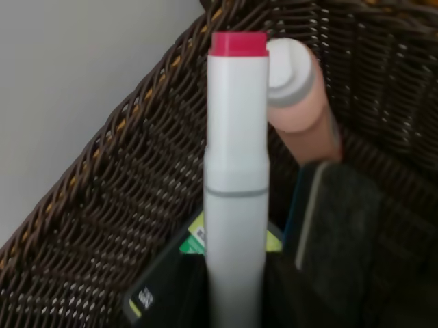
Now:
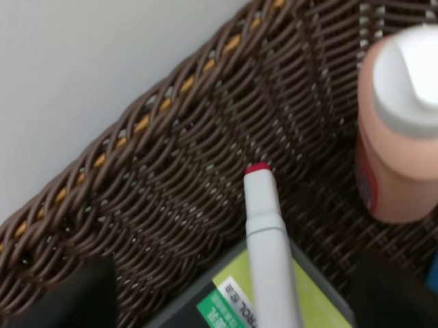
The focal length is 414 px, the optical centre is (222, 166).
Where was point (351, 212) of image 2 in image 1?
[291, 169]
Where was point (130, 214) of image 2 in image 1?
[124, 189]
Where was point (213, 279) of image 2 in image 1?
[188, 229]
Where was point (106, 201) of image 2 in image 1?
[104, 182]
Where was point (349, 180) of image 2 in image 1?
hidden
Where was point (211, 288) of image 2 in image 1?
[187, 235]
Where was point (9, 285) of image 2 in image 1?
[46, 248]
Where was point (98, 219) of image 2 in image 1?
[101, 196]
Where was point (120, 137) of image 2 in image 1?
[106, 136]
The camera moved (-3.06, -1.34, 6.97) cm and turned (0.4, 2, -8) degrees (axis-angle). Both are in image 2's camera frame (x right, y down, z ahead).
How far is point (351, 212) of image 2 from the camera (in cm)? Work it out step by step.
Same point in image 1: (291, 169)
Lens distortion: small
Corrected for the turn = (291, 169) rotated by (-0.4, -2, 8) degrees = (275, 180)
Disparity in x = 275 − 351 = -76 px
Pixels from centre = 275 − 222 = 53 px
Depth = (focal length × move right − pixels from centre × move ahead) ÷ disparity = (414 × (-3.06) − 53 × 6.97) ÷ (-76) = (-1266.84 − 369.41) ÷ (-76) = -1636.25 ÷ (-76) = 21.5 cm
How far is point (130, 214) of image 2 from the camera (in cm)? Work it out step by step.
Same point in image 1: (124, 189)
Lens distortion: small
Corrected for the turn = (124, 189) rotated by (-0.4, -2, 8) degrees = (106, 177)
Disparity in y = 177 − 214 = -37 px
Pixels from centre = 177 − 166 = 11 px
Depth = (focal length × move down − pixels from centre × move ahead) ÷ disparity = (414 × (-1.34) − 11 × 6.97) ÷ (-37) = (-554.76 − 76.67) ÷ (-37) = -631.43 ÷ (-37) = 17.1 cm
